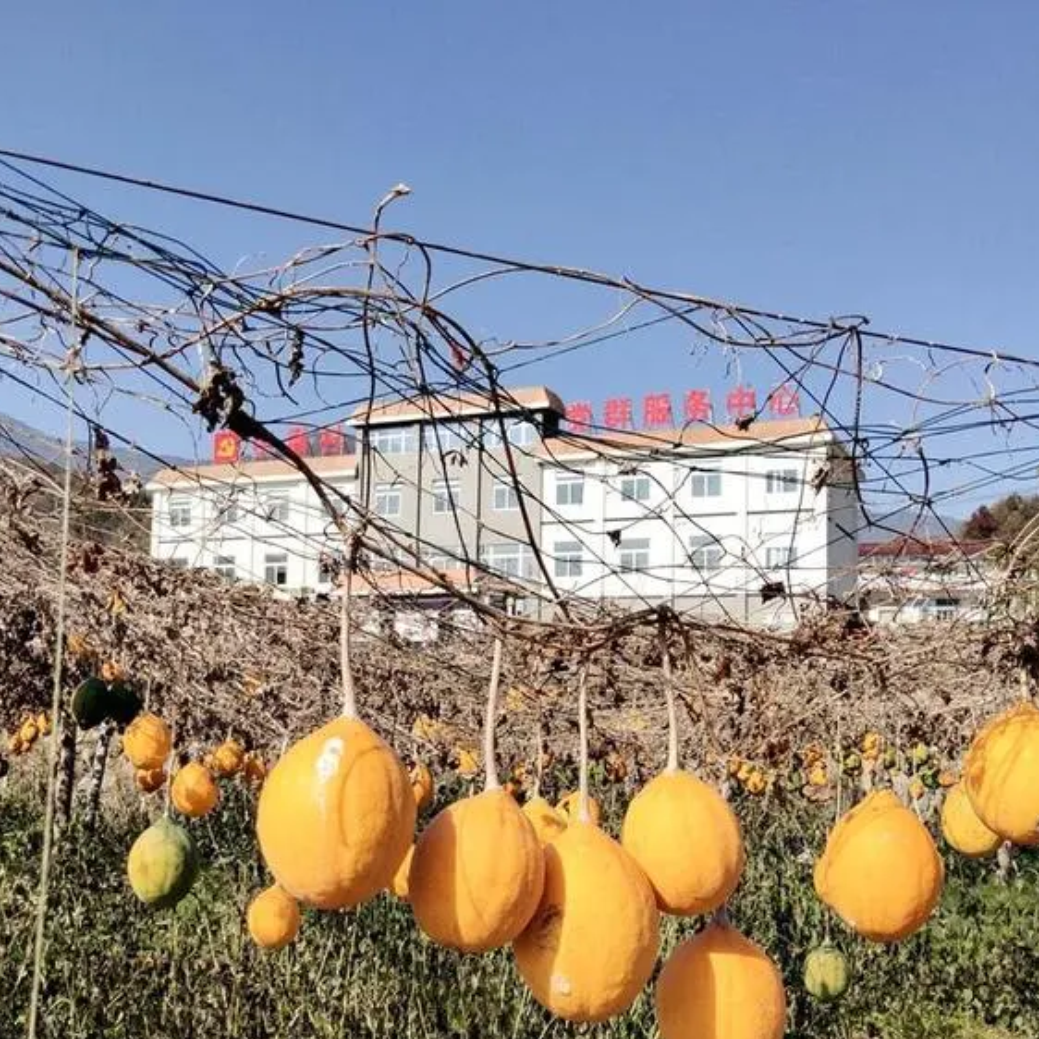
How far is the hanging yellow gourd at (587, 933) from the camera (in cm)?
152.7
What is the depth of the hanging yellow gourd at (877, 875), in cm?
240.6
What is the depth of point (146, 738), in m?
5.551
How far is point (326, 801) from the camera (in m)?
1.437
